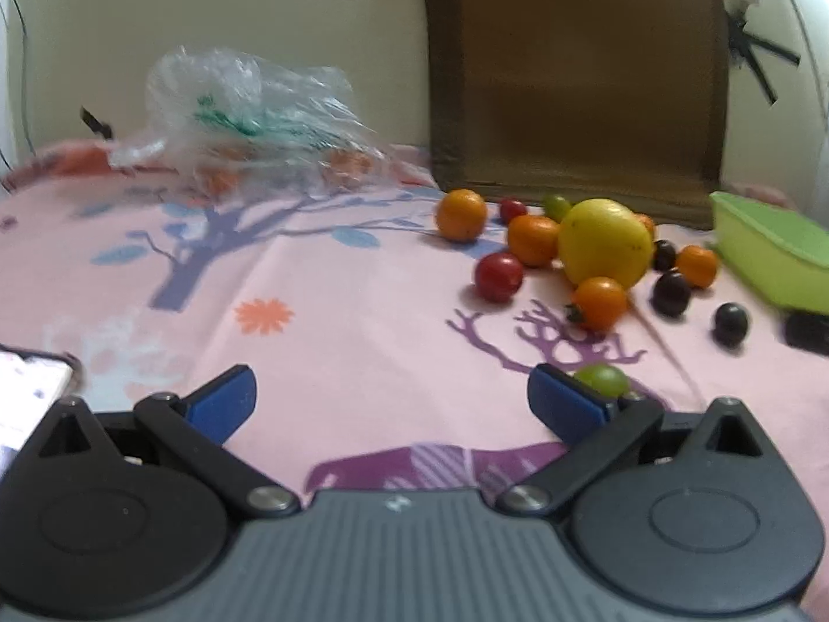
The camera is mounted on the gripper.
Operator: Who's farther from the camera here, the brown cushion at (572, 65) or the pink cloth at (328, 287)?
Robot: the brown cushion
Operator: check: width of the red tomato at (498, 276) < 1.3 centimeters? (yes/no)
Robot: no
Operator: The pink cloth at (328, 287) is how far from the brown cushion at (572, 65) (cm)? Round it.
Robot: 37 centimeters
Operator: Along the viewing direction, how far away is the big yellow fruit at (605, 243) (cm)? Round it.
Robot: 23 centimeters
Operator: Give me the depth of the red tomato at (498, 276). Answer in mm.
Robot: 240 millimeters
